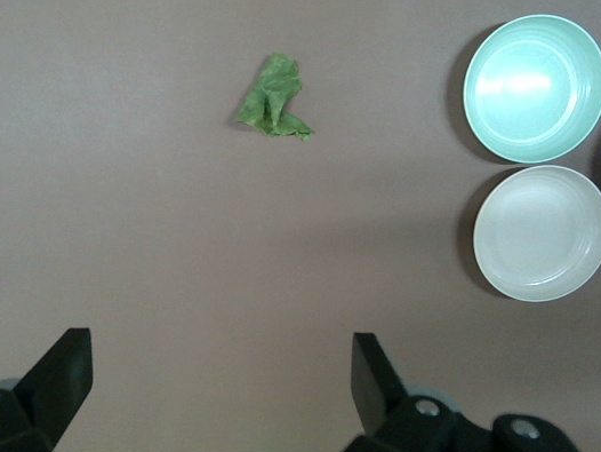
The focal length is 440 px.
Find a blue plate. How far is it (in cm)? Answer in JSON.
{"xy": [535, 95], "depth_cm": 61.5}
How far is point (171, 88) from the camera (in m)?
0.612
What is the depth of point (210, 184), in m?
0.630
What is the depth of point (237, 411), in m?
0.673
